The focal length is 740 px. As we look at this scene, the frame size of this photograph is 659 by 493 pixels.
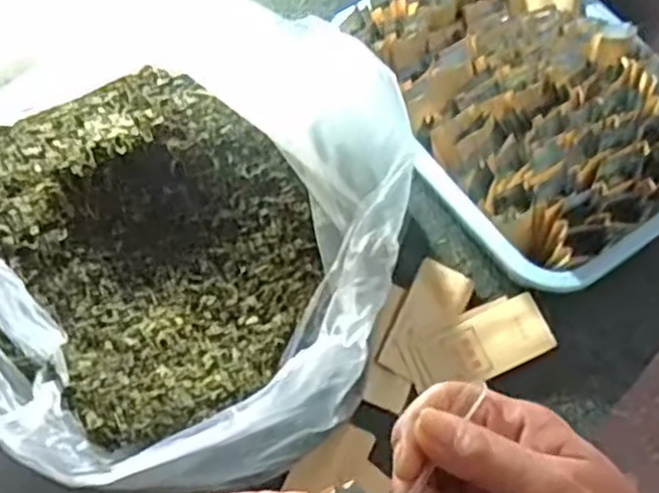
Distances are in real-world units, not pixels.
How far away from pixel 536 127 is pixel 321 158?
0.205 meters

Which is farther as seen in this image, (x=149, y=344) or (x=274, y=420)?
(x=149, y=344)

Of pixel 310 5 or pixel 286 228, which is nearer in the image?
pixel 286 228

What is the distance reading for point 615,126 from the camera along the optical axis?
0.658 metres

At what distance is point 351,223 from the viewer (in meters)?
0.555

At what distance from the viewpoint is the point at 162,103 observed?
602mm

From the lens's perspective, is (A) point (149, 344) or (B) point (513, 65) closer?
(A) point (149, 344)

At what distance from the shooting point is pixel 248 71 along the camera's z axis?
0.584 m

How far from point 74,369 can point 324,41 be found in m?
0.297

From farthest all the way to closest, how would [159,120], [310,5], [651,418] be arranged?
[651,418]
[310,5]
[159,120]

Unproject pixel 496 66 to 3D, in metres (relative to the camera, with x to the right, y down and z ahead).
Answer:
(0.154, -0.166, 0.694)

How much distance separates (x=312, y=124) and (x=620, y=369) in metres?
0.367

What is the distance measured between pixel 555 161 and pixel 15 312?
0.449 m

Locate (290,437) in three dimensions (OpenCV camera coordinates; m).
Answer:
(-0.026, 0.128, 0.491)

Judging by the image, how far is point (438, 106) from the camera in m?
0.681

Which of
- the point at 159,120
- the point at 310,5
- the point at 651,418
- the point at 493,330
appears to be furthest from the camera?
the point at 651,418

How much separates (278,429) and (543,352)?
10.96 inches

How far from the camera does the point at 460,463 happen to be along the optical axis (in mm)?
286

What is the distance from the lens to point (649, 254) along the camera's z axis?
731 mm

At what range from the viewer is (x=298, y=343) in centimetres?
52.1

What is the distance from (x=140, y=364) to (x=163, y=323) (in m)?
0.047

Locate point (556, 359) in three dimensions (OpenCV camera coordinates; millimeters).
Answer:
(203, 101, 663)

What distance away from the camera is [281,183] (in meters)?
0.584
